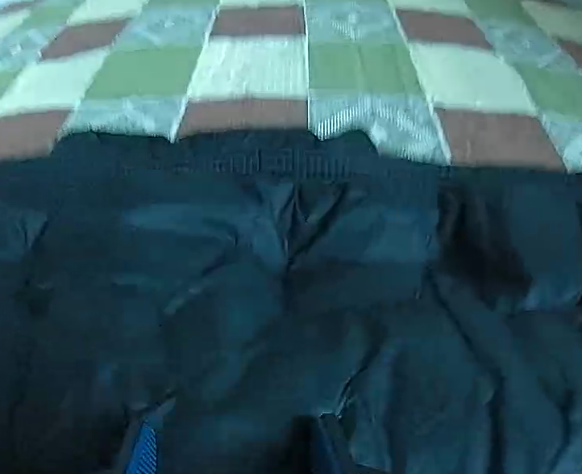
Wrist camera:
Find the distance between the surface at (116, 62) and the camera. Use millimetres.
About 442 millimetres from the camera.
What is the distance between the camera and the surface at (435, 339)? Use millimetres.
146 millimetres.
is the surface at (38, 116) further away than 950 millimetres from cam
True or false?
False
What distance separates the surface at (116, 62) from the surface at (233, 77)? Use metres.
About 0.13 metres apart.
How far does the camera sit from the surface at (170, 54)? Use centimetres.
44 centimetres.
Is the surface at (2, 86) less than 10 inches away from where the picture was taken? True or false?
False
